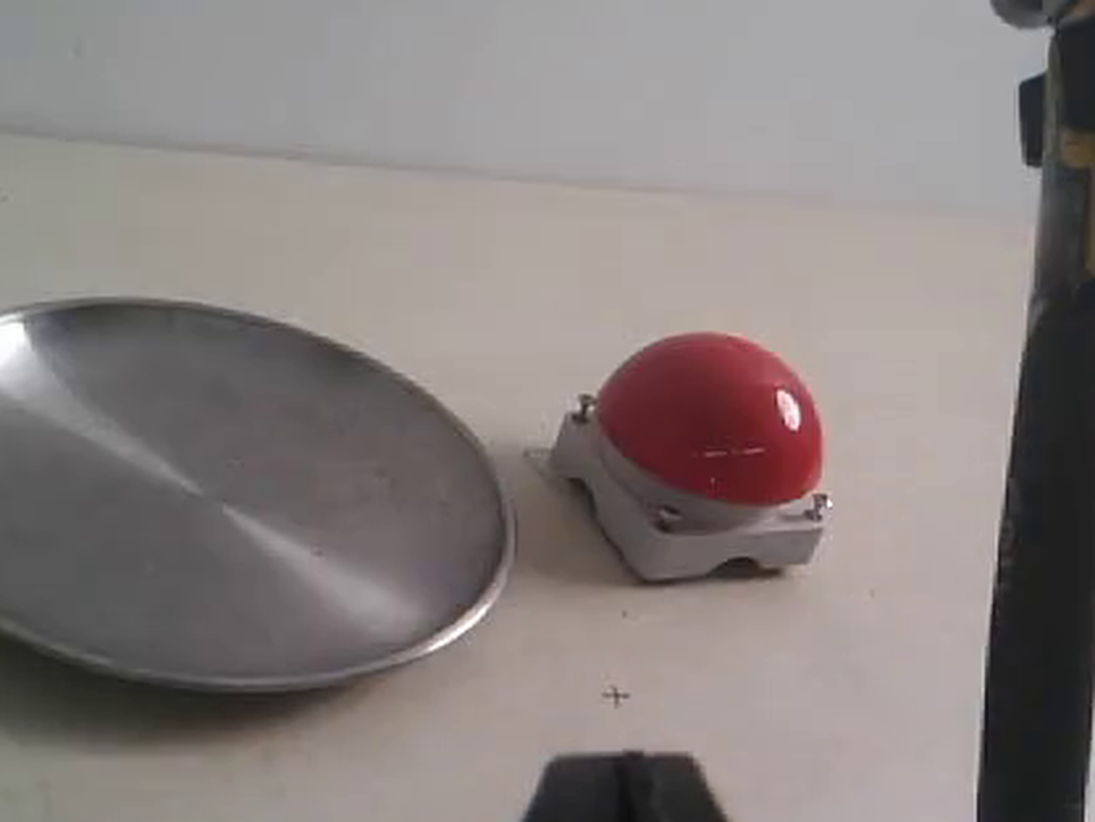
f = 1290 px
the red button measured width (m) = 0.08
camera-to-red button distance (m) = 0.47
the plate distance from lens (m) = 0.42
